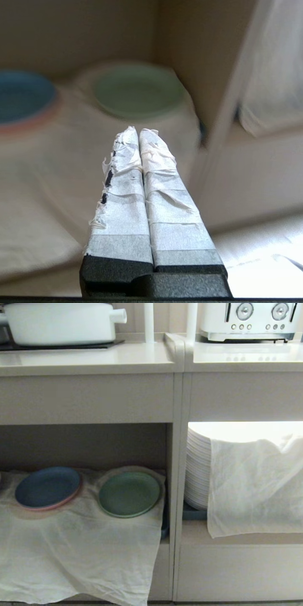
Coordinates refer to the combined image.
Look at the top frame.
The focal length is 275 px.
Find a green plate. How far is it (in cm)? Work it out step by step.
Location: (138, 90)
Endpoints: (94, 94), (184, 90)
Size in the image = sqrt((184 - 94)^2 + (94 - 90)^2) = 90 px
Physical size ≈ 19.1 cm
Distance = focal length * physical size / size in the image = 275 * 19.1 / 90 = 58.4 cm
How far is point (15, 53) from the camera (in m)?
0.674
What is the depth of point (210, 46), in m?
0.519
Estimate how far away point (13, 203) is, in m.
0.474
